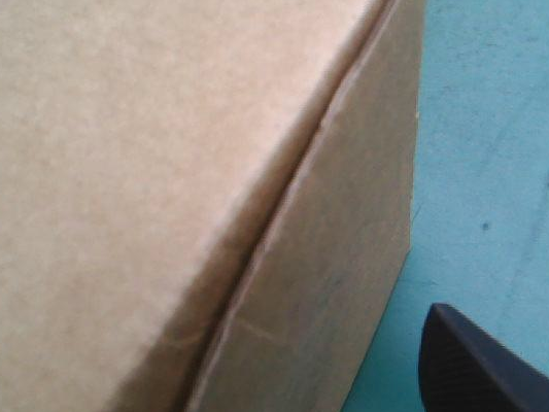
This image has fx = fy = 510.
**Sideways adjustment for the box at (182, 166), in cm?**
left 1.4

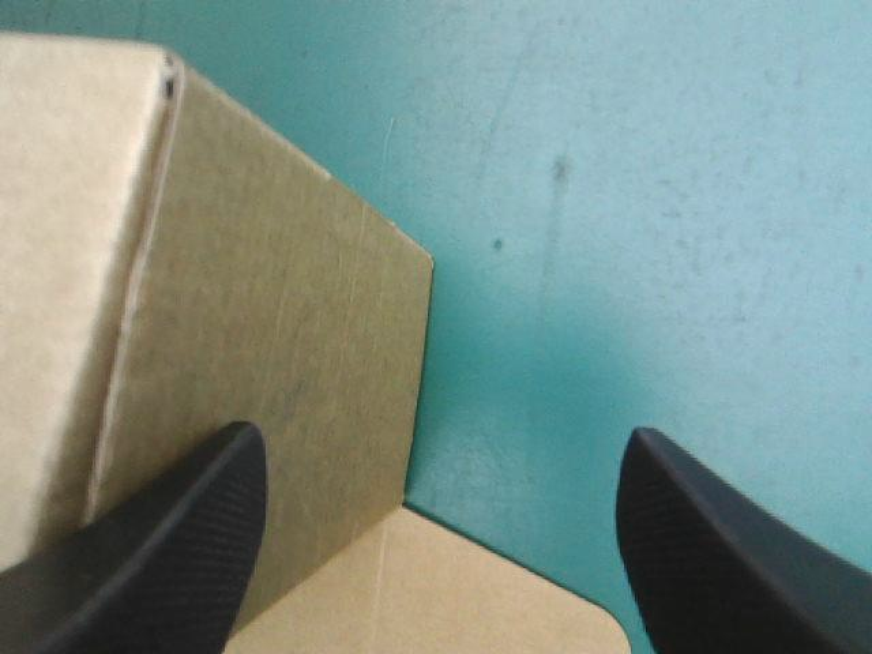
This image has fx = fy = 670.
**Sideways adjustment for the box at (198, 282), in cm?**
left 3.9

